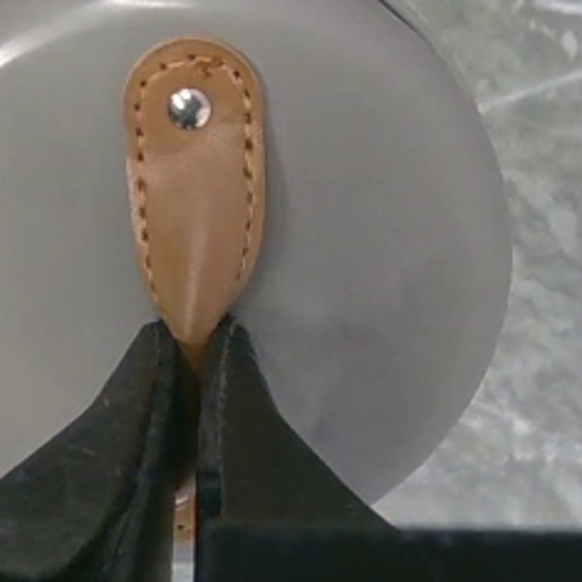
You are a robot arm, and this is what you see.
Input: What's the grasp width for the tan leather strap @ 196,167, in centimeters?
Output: 1.8 centimeters
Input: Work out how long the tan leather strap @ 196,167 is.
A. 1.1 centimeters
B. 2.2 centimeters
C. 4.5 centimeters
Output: C
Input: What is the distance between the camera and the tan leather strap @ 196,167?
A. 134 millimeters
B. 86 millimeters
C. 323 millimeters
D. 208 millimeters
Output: A
